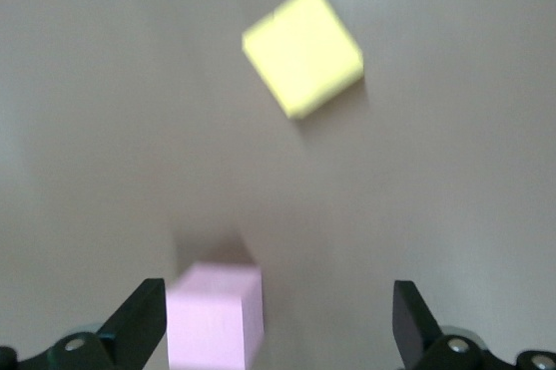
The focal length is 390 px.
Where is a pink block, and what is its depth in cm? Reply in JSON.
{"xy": [217, 319], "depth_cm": 29.4}
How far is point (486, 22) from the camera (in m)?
0.298
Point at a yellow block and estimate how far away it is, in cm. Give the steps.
Position in the image: (302, 62)
Edges: (263, 80), (343, 25)
Span in pixels = sqrt((343 - 263)^2 + (80 - 25)^2) = 97 px
Real span: about 6.7 cm
Distance = focal length * real span / span in pixels = 390 * 6.7 / 97 = 26.9 cm
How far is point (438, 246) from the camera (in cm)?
32.1
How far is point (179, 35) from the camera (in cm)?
33.9
